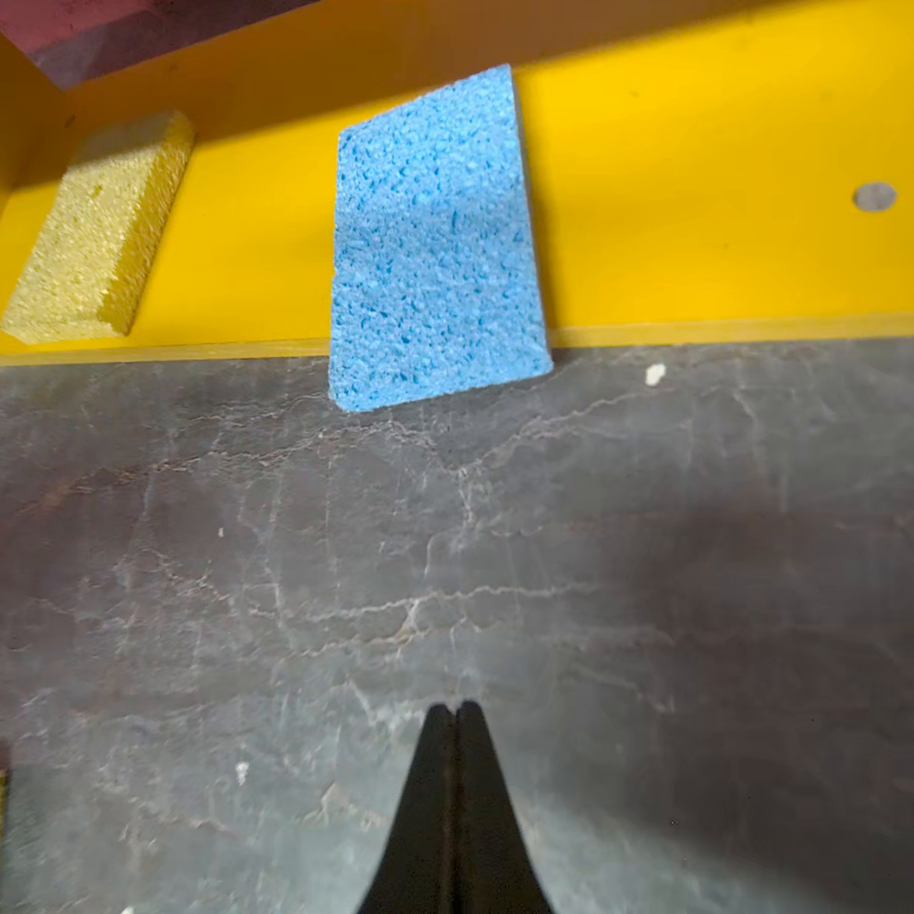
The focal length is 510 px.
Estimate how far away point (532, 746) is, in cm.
14.3
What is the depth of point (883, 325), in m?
0.14
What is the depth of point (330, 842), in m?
0.15
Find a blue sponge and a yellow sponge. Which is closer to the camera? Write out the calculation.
Blue sponge: pixel (436, 290), depth ~ 17.4 cm
Yellow sponge: pixel (81, 283), depth ~ 24.6 cm
Depths: 17.4 < 24.6
Closer to the camera: blue sponge
